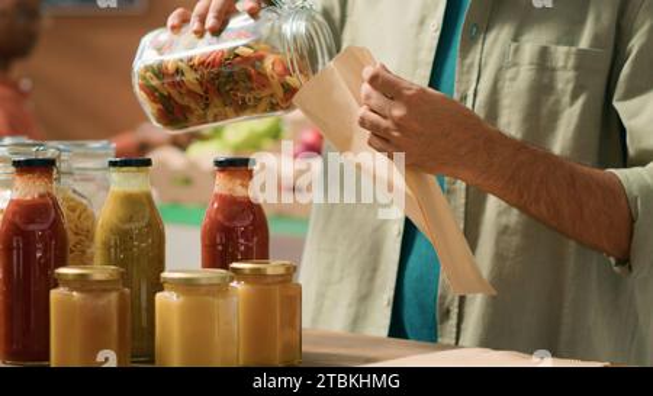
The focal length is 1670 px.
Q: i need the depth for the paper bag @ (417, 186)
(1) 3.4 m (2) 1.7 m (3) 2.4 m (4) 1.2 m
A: 2
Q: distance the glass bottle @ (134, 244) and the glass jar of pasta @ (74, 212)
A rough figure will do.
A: 0.1 m
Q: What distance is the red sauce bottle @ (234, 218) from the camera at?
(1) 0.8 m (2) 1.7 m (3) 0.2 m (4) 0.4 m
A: 2
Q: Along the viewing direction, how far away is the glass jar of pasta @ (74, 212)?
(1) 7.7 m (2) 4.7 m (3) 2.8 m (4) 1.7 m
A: 4
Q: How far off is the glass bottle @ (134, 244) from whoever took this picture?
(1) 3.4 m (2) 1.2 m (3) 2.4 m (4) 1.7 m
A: 4
